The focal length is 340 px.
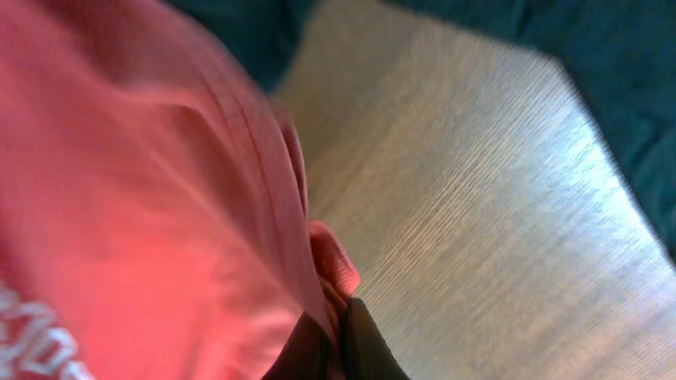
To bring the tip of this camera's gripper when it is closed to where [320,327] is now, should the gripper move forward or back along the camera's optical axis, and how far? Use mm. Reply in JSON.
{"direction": "back", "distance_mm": 21}

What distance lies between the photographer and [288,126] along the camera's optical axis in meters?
0.23

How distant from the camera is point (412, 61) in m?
0.21

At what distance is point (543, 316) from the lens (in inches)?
9.42

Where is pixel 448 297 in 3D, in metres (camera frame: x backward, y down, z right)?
(-0.246, 0.078, 0.082)

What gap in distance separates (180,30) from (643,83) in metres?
0.27

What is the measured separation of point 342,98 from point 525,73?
0.11m

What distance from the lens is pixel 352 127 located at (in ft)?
0.73

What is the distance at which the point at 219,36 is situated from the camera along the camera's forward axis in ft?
0.69

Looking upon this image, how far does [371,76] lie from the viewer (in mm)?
211

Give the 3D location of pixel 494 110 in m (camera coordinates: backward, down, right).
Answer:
(-0.207, -0.048, 0.097)

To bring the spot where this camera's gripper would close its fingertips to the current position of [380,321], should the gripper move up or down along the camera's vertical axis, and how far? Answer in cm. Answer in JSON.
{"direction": "down", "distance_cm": 6.6}

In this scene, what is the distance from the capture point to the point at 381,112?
0.22m

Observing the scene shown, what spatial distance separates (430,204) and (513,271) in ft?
0.25

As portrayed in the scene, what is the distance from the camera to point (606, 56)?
0.18 m

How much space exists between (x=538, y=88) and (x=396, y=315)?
0.18 meters

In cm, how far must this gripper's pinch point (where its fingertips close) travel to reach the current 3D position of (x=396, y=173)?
14.5

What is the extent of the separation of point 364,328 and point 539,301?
8.60 inches

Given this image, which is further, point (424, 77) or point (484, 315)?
point (484, 315)

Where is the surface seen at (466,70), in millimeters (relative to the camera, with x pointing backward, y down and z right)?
(-203, -71, 78)

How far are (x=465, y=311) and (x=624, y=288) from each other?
10.3 cm

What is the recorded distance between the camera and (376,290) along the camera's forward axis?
253mm

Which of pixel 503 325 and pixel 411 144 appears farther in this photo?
pixel 503 325

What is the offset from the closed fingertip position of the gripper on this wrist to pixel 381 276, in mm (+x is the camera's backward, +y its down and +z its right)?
(-154, 28, 34)
